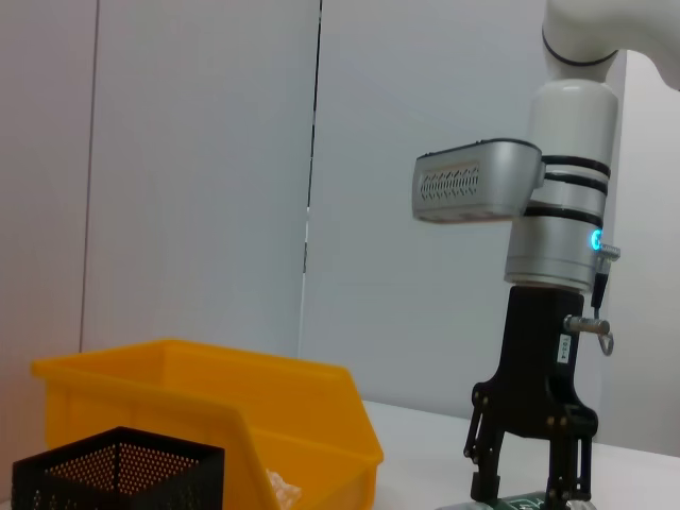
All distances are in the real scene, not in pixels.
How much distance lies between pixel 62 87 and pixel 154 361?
0.786 ft

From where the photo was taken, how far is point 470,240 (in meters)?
0.841

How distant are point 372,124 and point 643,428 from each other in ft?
6.852

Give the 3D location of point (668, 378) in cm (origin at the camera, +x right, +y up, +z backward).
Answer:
(124.2, -44.9, -241.5)

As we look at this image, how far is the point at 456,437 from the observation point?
0.745 metres

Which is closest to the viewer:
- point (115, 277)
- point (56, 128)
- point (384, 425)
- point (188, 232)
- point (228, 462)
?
point (228, 462)

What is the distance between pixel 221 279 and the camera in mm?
750

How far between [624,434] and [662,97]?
1261 millimetres

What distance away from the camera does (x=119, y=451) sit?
362 millimetres

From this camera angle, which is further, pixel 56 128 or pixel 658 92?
pixel 658 92

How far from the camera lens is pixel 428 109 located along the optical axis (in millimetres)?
861

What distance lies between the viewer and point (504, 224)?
82.5 cm

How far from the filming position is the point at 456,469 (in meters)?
0.646

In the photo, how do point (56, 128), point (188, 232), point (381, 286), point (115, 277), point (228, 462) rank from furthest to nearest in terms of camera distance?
point (381, 286)
point (188, 232)
point (115, 277)
point (56, 128)
point (228, 462)

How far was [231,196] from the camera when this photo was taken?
0.755 meters

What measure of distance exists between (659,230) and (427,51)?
188.3 centimetres

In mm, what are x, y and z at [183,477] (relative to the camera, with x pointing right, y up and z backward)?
(-69, -102, -302)

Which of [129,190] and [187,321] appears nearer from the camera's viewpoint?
[129,190]

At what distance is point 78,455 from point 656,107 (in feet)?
8.230

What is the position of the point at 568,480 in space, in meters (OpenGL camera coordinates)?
(0.140, -0.132, -0.386)

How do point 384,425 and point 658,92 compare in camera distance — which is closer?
point 384,425

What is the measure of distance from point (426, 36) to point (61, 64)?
499mm

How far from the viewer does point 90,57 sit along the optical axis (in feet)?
1.821
